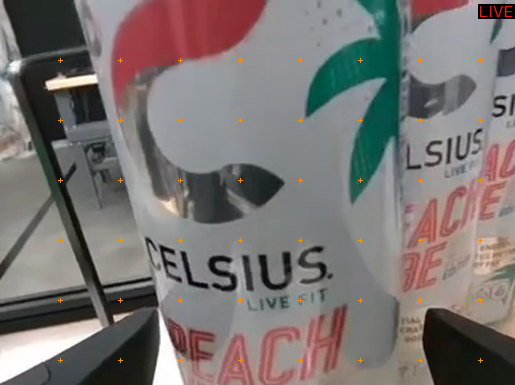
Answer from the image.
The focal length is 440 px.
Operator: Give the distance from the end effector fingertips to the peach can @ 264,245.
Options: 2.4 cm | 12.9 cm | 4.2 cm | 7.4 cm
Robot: 4.2 cm
